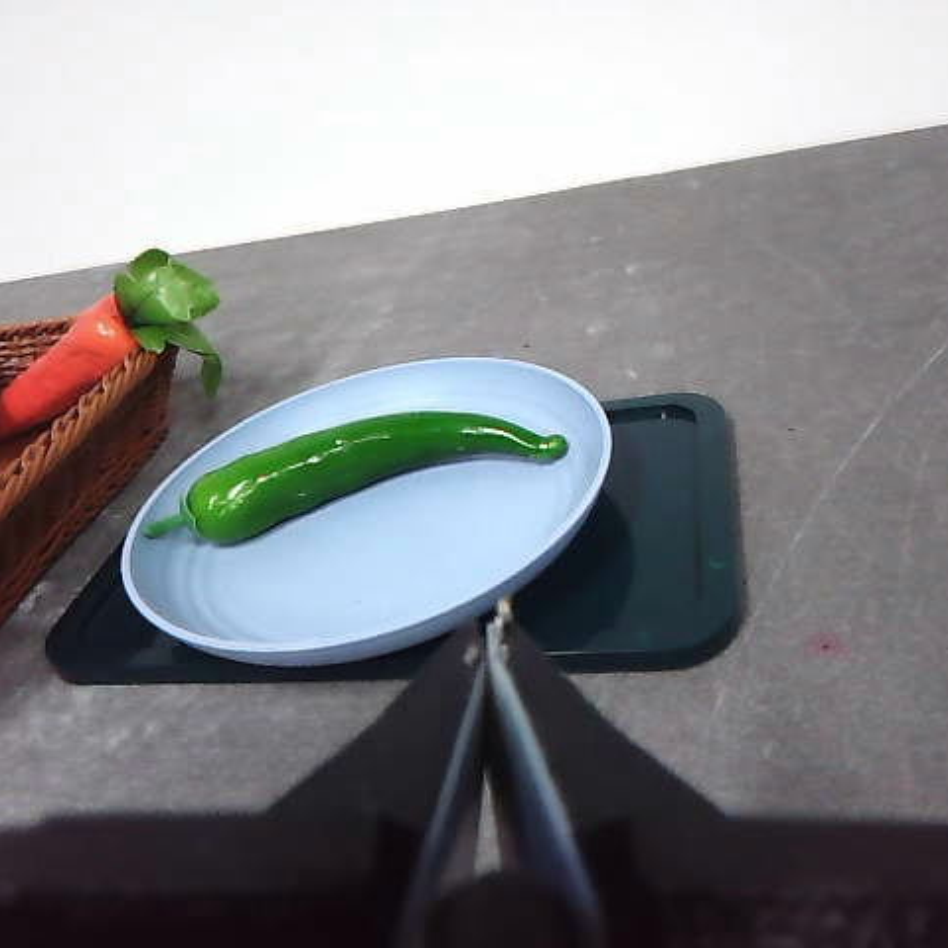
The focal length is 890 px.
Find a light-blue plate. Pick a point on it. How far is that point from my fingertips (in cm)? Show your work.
Where the fingertips would meet: at (494, 684), depth: about 12.3 cm
Light-blue plate: at (374, 573), depth: about 34.6 cm
Forward = object depth - fingertip depth = 34.6 - 12.3 = 22.3 cm
Right of the fingertips: about -4.5 cm
Down from the fingertips: about 1.0 cm
Distance = sqrt(forward^2 + right^2 + down^2) = sqrt(22.3^2 + (-4.5)^2 + 1.0^2) = 22.8 cm
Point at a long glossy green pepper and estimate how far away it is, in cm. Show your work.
Pixel: (271, 484)
Edge pixels: (178, 511), (516, 425)
Size in pixels = sqrt((516 - 178)^2 + (511 - 425)^2) = 349 px
Physical size: about 14.6 cm
Distance = focal length * physical size / size in pixels = 890 * 14.6 / 349 = 37.2 cm
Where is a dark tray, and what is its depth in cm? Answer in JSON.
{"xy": [644, 591], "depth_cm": 30.8}
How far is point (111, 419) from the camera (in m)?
0.430
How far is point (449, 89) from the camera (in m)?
0.694
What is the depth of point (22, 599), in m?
0.397
